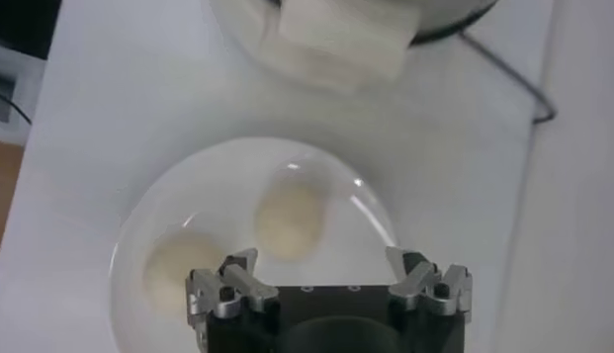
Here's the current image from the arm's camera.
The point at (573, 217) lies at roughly 0.374 metres from the camera.
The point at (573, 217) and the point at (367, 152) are 0.249 metres apart.
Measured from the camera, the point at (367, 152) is 0.399 metres away.
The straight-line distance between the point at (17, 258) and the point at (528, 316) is 0.575 metres.
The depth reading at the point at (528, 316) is 0.401 metres.
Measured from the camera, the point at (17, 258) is 0.322 metres away.
